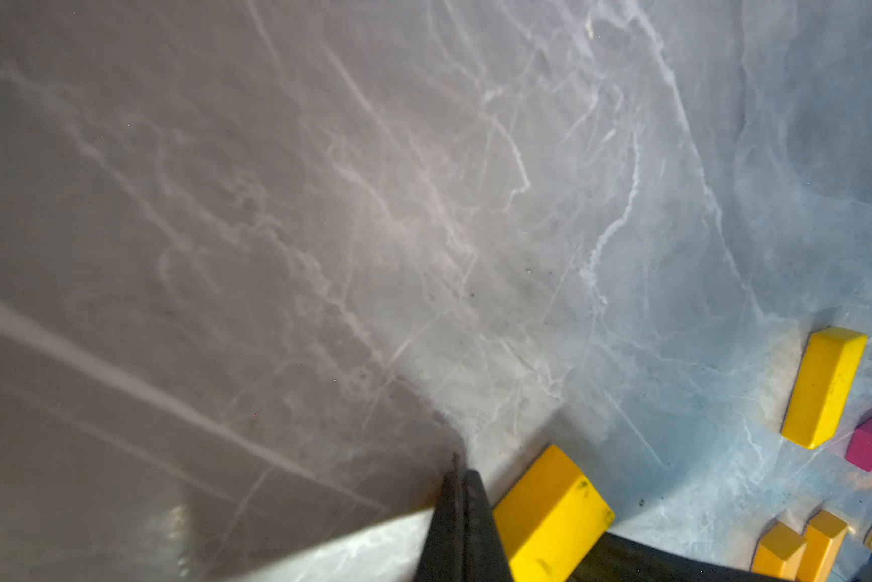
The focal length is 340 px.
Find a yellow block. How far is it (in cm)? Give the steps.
Pixel: (553, 515)
Edges: (506, 494), (580, 560)
Size in pixels = sqrt((580 - 506)^2 + (560 - 494)^2) = 99 px
Actual size ≈ 3.0 cm
Depth = focal length * actual size / size in pixels = 340 * 3.0 / 99 = 10.3 cm
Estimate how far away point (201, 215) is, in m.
0.06
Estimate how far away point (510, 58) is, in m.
0.07
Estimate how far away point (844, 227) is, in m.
0.17
